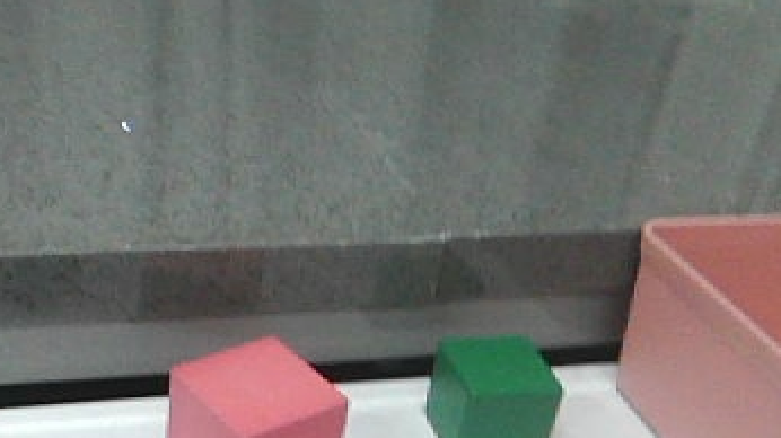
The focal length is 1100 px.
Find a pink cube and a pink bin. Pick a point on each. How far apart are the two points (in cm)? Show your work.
Pink cube: at (256, 416), depth ≈ 48.6 cm
Pink bin: at (773, 391), depth ≈ 48.8 cm
Gap across the image ≈ 22.7 cm
Depth gap = 48.8 - 48.6 = 0.2 cm
Straight-line distance = sqrt(gap across the image^2 + depth gap^2) = sqrt(22.7^2 + 0.2^2) = 22.7 cm
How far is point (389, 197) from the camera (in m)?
0.595
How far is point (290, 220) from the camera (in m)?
0.566
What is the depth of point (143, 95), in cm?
69.8
